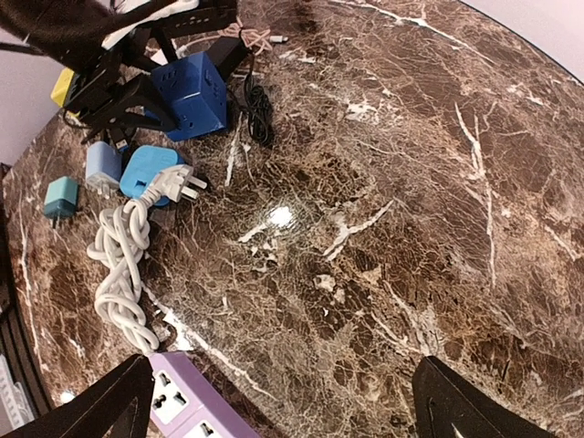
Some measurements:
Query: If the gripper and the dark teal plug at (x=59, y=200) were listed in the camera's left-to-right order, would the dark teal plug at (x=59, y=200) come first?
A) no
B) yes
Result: B) yes
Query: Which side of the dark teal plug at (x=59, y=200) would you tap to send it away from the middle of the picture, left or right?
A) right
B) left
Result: A) right
